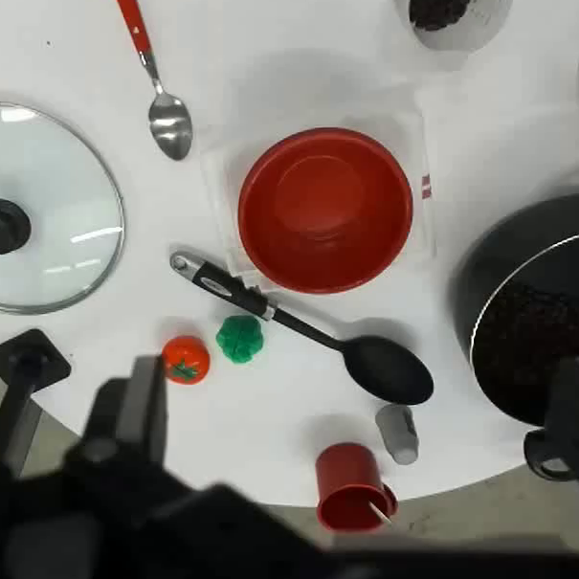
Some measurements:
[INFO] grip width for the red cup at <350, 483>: 8.3 cm
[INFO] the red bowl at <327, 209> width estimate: 16.4 cm
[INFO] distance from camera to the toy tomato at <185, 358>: 80.1 cm
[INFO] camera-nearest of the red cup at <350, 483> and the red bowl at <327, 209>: The red bowl
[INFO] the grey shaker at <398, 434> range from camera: 83.9 cm
